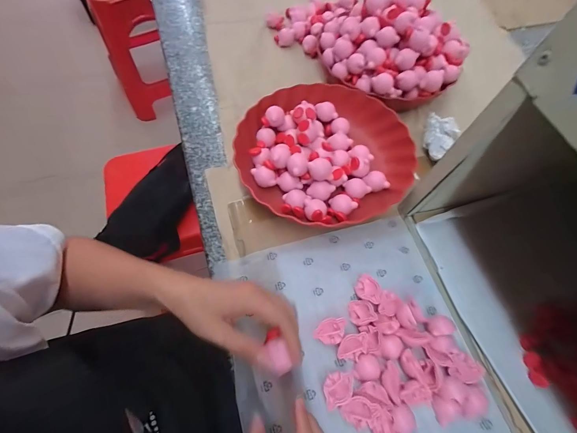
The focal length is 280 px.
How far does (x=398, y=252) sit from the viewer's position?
36.2cm

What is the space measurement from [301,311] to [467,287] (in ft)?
0.660

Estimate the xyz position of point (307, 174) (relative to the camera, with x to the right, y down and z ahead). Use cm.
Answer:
(2.6, -5.6, 37.3)

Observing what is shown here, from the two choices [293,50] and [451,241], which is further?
[293,50]

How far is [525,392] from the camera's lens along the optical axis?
0.292m

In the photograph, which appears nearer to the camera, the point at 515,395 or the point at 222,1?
the point at 515,395

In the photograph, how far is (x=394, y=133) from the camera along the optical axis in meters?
0.418

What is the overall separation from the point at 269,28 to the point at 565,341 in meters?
0.675

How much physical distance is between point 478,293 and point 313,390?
0.728ft

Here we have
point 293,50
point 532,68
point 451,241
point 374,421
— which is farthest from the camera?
point 293,50

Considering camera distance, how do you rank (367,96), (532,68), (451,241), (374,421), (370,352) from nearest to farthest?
(532,68), (374,421), (370,352), (451,241), (367,96)

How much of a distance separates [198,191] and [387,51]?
1.176 feet

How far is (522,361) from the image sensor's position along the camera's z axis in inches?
11.96

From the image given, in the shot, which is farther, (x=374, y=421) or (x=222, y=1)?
(x=222, y=1)

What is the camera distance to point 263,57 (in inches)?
20.57

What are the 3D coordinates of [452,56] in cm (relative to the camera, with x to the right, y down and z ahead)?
(26.1, -25.4, 44.5)

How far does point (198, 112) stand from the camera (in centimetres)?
46.7

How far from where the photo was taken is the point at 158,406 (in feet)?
0.997

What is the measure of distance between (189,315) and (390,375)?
21.1 centimetres

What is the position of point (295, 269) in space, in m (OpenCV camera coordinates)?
(0.009, 0.065, 0.345)

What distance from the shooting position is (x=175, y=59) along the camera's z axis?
1.723 ft

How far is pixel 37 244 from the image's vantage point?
0.270 metres

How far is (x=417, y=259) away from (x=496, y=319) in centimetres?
10.3
